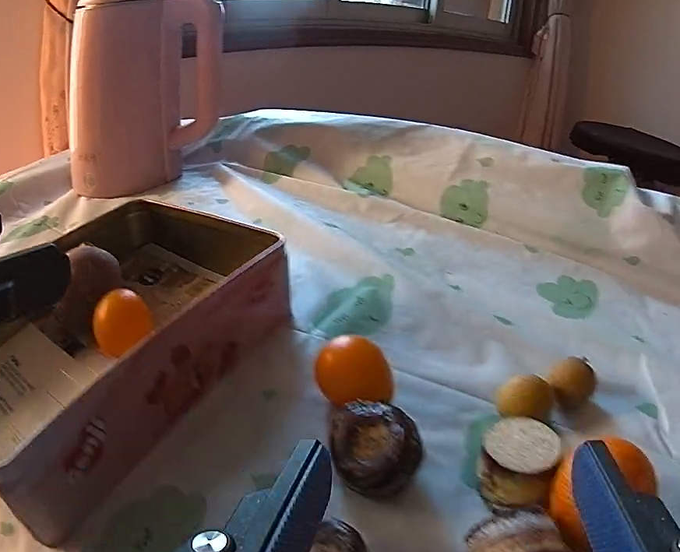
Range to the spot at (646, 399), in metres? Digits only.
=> 0.213
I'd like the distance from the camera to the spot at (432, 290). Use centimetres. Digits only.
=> 29.9
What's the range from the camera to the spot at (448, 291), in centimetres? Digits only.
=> 30.4
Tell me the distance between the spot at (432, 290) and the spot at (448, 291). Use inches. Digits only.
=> 0.5
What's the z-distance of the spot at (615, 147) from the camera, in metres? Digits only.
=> 1.682
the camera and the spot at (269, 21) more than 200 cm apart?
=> No
